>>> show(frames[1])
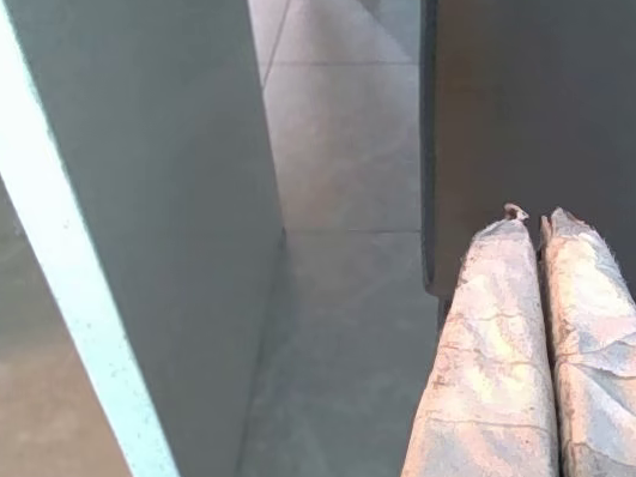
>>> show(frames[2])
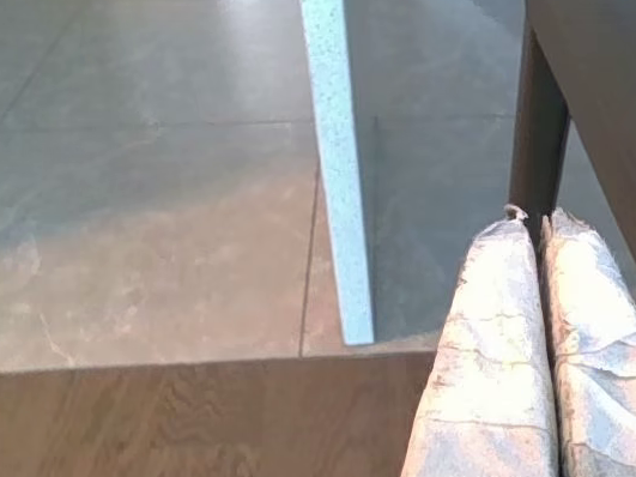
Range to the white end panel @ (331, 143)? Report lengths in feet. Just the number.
2.8
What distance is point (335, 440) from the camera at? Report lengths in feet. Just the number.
3.1
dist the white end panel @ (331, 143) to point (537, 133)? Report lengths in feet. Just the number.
0.8
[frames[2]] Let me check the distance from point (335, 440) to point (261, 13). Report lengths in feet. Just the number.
4.1
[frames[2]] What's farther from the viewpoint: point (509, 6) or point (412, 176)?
point (509, 6)
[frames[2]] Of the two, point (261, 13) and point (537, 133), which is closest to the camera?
point (537, 133)
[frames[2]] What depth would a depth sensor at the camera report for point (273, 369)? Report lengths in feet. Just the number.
3.5
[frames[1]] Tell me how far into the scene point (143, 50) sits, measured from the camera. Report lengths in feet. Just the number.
2.2
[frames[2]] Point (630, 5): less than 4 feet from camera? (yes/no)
yes
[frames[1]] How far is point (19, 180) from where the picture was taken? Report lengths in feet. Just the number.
1.7
